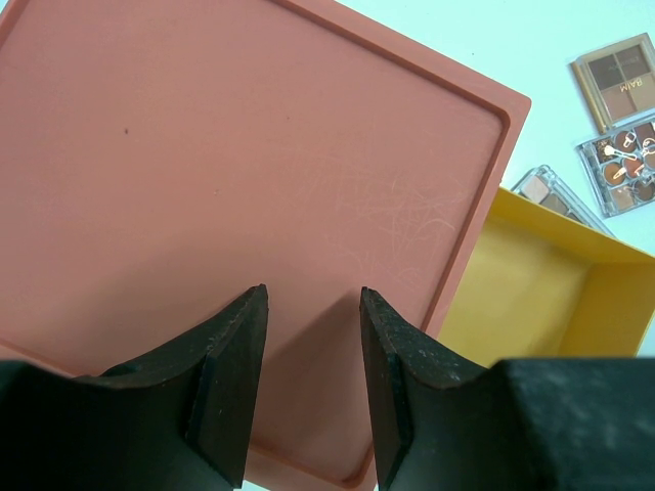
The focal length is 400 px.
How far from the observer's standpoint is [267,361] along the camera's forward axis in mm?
149

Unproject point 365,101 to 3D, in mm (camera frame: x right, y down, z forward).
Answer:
(14, -58, 160)

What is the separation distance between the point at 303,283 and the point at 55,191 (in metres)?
0.097

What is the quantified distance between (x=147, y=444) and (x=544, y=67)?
0.384 meters

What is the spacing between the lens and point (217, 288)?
14.9 cm

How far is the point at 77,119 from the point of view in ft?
0.488

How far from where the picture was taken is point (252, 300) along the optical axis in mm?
130

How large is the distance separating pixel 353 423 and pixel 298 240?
0.238 ft

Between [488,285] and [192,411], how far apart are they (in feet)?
0.907

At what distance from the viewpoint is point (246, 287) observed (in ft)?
0.493

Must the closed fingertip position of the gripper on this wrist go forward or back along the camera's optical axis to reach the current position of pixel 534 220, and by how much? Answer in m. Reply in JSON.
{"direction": "forward", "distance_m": 0.137}

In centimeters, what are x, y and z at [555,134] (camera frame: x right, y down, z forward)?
(18.4, -9.2, 32.7)

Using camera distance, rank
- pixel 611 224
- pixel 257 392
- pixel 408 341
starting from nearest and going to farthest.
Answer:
1. pixel 408 341
2. pixel 257 392
3. pixel 611 224

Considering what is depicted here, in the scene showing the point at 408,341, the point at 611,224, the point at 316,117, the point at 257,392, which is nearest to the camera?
the point at 408,341

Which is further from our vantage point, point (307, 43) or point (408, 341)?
point (307, 43)

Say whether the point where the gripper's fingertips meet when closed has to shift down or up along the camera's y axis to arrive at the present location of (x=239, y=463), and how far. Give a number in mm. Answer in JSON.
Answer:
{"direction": "down", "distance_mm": 42}

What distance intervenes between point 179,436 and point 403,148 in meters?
0.130

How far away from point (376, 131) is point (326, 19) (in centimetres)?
4.8

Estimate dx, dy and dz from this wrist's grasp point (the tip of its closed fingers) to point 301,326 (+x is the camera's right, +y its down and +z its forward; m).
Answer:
(-0.005, 0.012, 0.002)

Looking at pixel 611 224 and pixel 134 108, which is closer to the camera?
pixel 134 108

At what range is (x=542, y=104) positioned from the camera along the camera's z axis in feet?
1.075

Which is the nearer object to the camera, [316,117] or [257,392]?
[257,392]

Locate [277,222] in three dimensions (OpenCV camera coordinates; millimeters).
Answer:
(-20, -9, 153)

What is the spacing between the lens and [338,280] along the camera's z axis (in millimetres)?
154

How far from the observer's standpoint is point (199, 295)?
0.148 metres

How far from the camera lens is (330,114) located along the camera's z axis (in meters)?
0.159

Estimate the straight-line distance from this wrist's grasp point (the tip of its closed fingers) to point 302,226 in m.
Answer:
0.027
